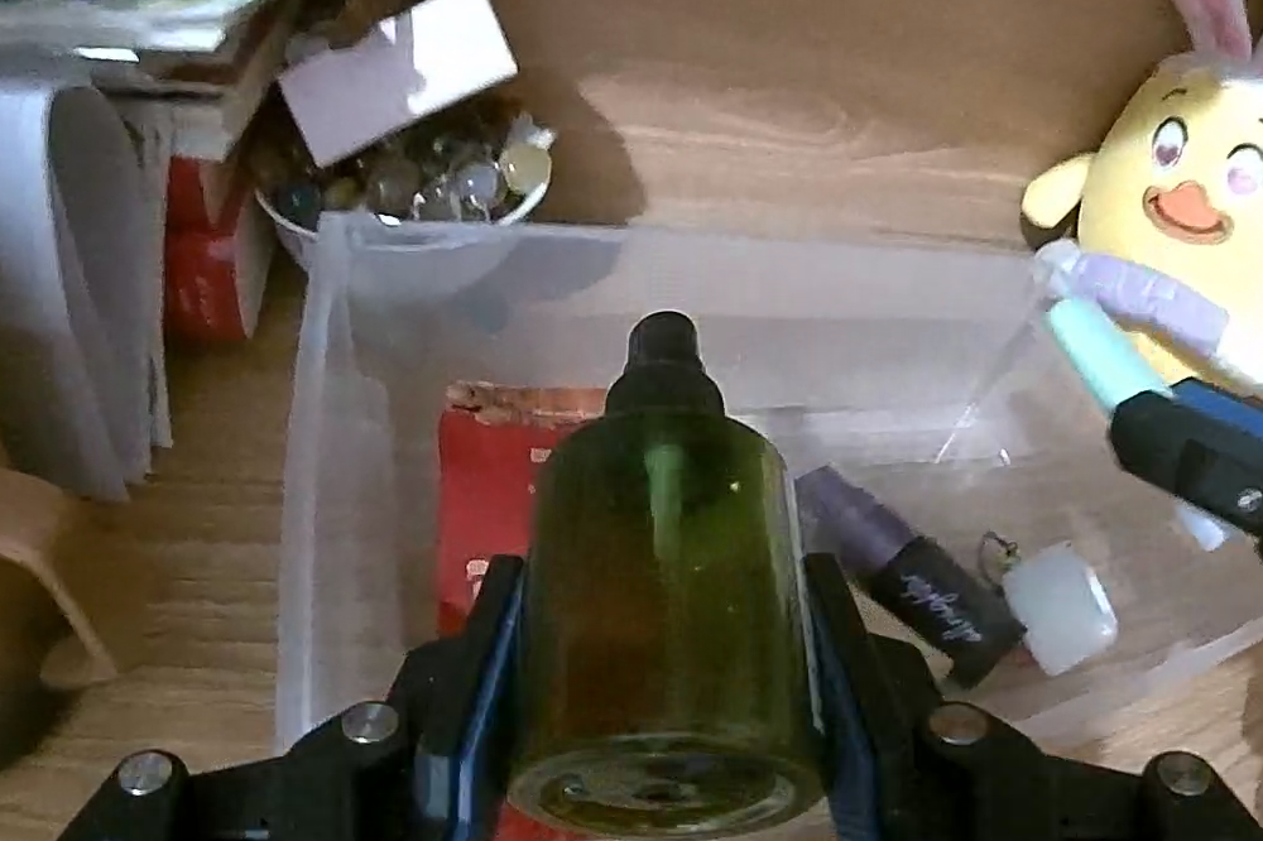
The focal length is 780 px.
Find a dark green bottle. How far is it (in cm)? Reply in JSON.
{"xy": [663, 656], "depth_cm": 8.2}
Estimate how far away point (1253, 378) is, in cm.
27.2
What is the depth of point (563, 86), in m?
0.311
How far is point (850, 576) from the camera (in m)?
0.219
